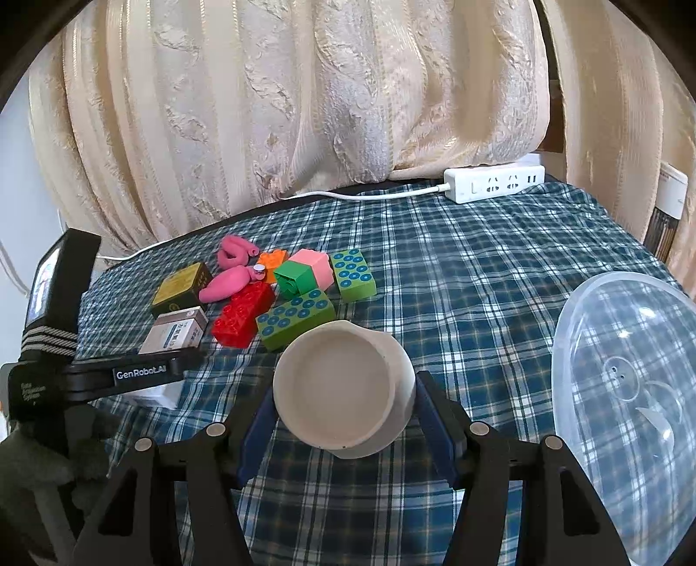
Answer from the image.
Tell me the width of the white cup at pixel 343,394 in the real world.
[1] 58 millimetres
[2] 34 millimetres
1
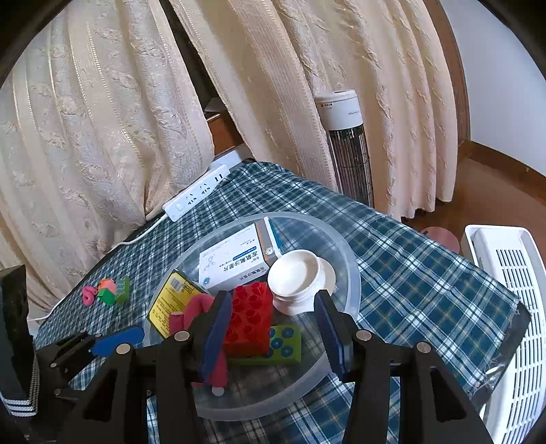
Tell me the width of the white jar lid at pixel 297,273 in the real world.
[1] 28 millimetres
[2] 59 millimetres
2
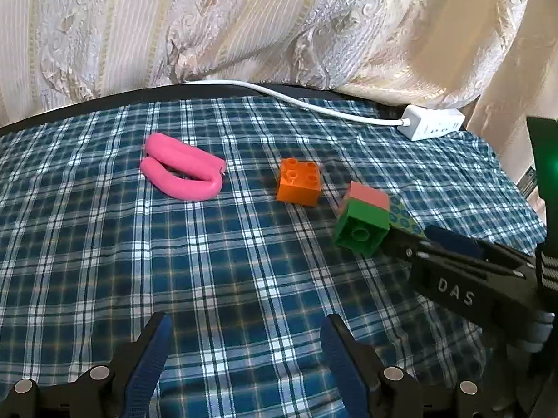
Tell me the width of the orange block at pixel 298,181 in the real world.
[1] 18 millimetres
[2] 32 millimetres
2
